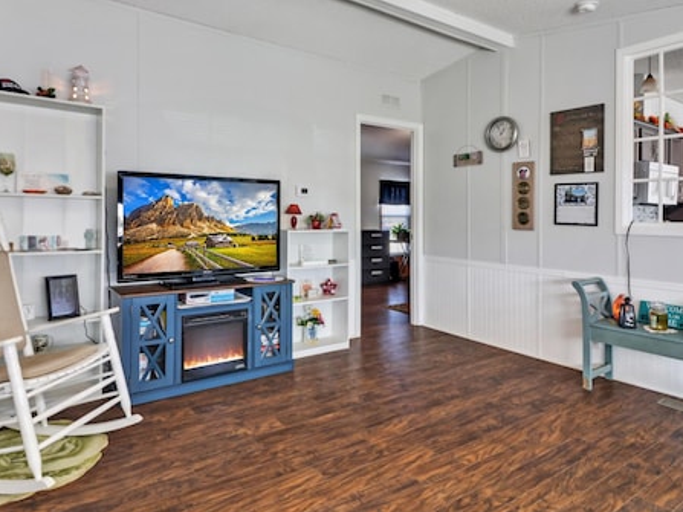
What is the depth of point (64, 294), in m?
2.990
